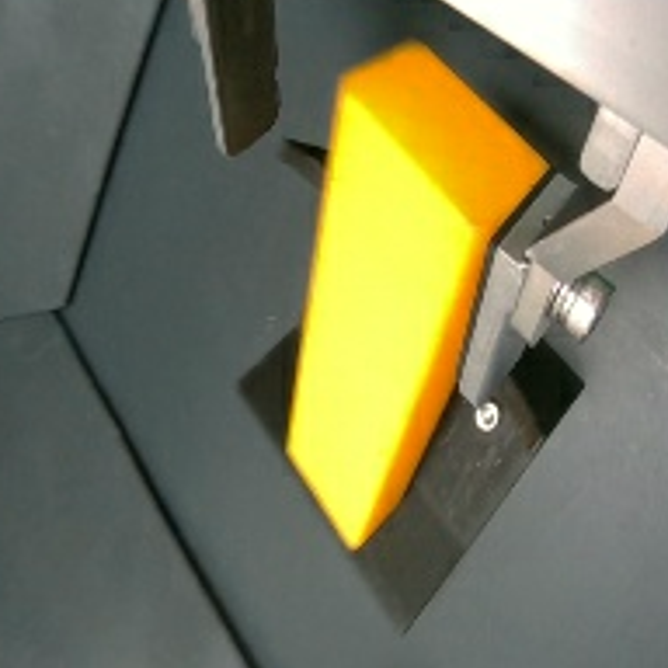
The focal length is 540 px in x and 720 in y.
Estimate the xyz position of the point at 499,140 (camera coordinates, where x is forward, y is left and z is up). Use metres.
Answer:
(0.139, -0.042, 0.037)

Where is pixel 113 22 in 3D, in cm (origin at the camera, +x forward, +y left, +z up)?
(33.0, 13.6, 14.3)

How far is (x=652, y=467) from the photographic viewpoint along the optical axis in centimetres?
21.0

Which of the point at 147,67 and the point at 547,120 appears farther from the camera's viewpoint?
the point at 147,67

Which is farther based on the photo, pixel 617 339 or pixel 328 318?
pixel 617 339

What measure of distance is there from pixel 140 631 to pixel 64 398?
142mm

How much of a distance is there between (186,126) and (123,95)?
0.05 meters

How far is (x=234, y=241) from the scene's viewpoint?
1.044 feet

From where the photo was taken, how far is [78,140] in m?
0.36

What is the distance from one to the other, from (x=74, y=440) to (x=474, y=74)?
319 millimetres

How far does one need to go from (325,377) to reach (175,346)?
0.18m

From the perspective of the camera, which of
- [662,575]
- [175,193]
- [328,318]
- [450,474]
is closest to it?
[328,318]

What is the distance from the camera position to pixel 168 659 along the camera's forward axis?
0.33 m

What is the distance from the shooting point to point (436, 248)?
0.13m

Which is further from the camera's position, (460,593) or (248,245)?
(248,245)

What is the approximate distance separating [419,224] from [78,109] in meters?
0.30

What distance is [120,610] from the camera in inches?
13.40

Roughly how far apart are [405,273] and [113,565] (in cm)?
29.1

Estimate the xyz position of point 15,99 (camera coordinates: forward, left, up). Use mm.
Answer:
(345, 205, 114)

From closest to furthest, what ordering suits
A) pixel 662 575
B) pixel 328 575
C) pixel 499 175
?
pixel 499 175 → pixel 662 575 → pixel 328 575

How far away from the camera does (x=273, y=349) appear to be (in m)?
0.28

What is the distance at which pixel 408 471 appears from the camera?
22.3 cm

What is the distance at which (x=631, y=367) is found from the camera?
211 millimetres
